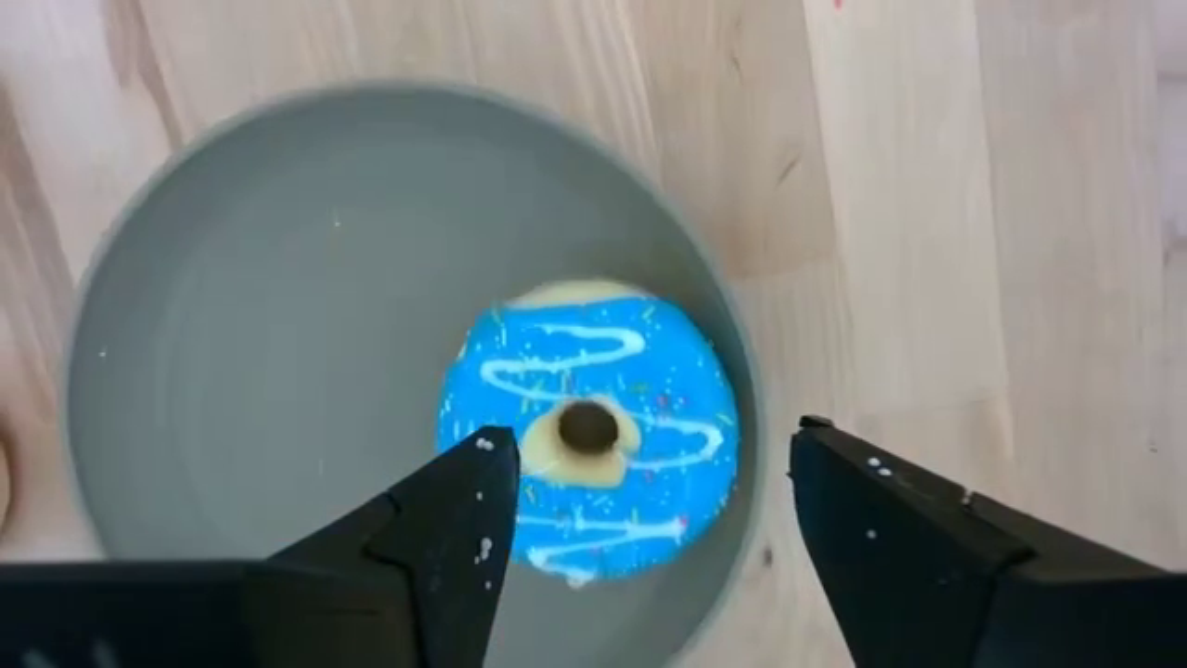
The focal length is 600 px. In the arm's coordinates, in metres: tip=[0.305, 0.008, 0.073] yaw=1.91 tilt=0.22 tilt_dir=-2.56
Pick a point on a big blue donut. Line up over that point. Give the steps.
Big blue donut: pixel (590, 431)
Going straight down, the gripper lands at: (647, 382)
Error right in the picture ≈ -0.016 m
Error up in the picture ≈ -0.015 m
Picture right, in the arm's axes = (cos(yaw), sin(yaw)) = (cos(1.91), sin(1.91)) = (-0.333, 0.943)
Picture up, in the arm's axes = (-sin(yaw), cos(yaw)) = (-0.943, -0.333)
Move = error right · picture right + error up · picture up = -0.016 · (-0.333, 0.943) + (-0.015) · (-0.943, -0.333) = (0.019, -0.010) m
New position = tip + move = (0.305, 0.008) + (0.019, -0.010) = (0.324, -0.002) m
Length of the move = √(0.019² + (-0.010)²) = 0.021 m
Lined up before moving (within 0.02 m)? 0.021 ≥ 0.02, so no
